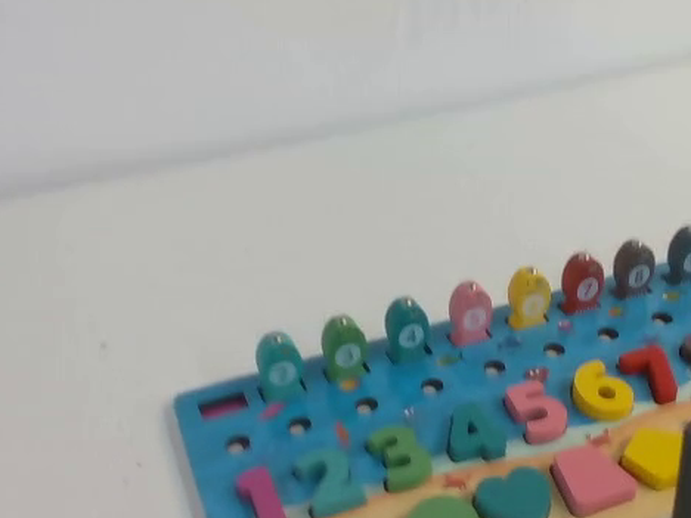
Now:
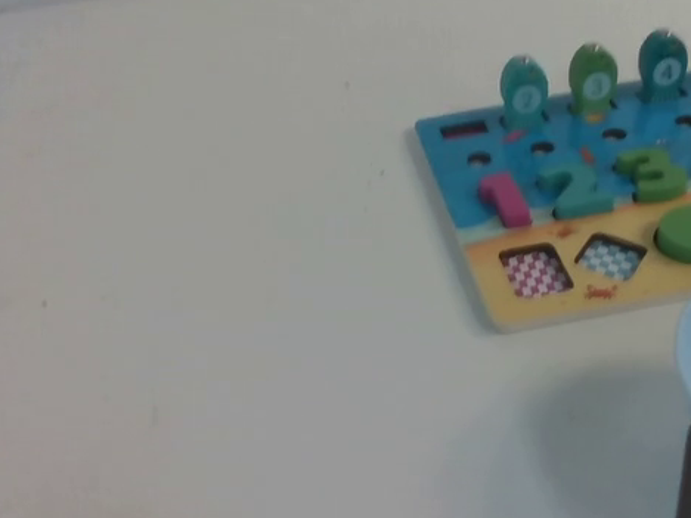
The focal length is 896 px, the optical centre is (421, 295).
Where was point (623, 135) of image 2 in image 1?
[375, 404]
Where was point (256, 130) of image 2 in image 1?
[3, 414]
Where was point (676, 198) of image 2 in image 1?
[423, 484]
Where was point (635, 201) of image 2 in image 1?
[386, 489]
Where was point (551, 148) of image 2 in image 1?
[308, 424]
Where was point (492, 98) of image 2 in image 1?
[250, 363]
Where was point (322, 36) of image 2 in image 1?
[78, 284]
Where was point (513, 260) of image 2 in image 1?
out of view
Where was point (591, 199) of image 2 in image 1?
[344, 495]
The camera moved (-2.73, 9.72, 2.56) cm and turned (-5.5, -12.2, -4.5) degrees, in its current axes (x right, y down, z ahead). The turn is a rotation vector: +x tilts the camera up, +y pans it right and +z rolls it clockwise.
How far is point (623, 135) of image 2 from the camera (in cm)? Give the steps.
In image 1: (375, 404)
Lens distortion: small
Corrected for the turn = (375, 404) rotated by (5.5, 12.2, 4.5) degrees = (562, 322)
Disparity in y = 322 - 135 = 187 px
Pixels from centre = 322 - 295 = 27 px
Depth = (focal length * move down - pixels from centre * move ahead) / disparity = (896 * 9.72 - 27 * 2.56) / 187 = (8709.12 - 69.12) / 187 = 8640 / 187 = 46.2 cm
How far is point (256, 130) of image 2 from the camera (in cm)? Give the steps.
In image 1: (3, 414)
Lens distortion: small
Corrected for the turn = (3, 414) rotated by (5.5, 12.2, 4.5) degrees = (215, 298)
Disparity in y = 298 - 130 = 168 px
Pixels from centre = 298 - 295 = 3 px
Depth = (focal length * move down - pixels from centre * move ahead) / disparity = (896 * 9.72 - 3 * 2.56) / 168 = (8709.12 - 7.68) / 168 = 8701.44 / 168 = 51.8 cm
